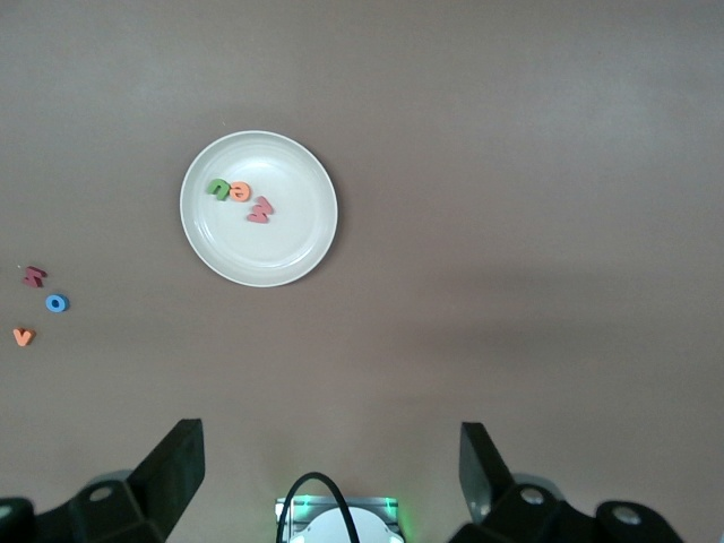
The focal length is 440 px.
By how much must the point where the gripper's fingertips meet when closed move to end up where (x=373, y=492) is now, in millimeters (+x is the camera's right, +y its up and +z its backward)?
(25, -295, -541)

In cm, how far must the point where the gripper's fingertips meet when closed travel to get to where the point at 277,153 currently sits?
45.7

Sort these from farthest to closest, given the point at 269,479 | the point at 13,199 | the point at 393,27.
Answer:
the point at 269,479, the point at 13,199, the point at 393,27

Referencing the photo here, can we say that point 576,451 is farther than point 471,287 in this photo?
Yes

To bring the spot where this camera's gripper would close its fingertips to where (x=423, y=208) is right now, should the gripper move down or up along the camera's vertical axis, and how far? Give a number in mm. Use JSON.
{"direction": "up", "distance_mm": 146}

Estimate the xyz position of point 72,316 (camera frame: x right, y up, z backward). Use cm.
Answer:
(-41.0, -6.0, -60.9)

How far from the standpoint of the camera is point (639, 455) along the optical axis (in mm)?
705

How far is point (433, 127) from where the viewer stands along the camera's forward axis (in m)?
0.563

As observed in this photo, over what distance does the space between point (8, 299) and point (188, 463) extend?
637 mm

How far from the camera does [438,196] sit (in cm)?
58.6

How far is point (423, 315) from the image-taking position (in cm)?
62.8

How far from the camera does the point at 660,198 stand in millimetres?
597

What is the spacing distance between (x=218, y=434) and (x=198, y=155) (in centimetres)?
41.3

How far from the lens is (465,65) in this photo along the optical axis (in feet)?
1.787

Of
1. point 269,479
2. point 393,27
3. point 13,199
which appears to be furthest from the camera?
point 269,479

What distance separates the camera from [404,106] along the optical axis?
0.555 metres

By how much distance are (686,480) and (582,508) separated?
176 millimetres

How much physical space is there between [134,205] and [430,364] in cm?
46.6

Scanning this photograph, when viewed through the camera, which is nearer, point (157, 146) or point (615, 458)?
point (157, 146)

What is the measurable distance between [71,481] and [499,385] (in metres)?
0.682

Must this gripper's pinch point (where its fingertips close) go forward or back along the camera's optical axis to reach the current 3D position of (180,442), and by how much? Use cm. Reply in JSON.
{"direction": "back", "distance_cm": 3.3}

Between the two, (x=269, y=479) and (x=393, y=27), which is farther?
(x=269, y=479)

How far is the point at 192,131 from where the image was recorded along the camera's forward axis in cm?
55.3

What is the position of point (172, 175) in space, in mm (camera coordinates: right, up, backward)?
(-250, 127, -566)

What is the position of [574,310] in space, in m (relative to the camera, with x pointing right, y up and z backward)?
(0.305, -0.054, -0.635)

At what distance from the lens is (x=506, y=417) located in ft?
2.222

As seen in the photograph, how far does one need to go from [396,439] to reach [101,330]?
1.521 feet
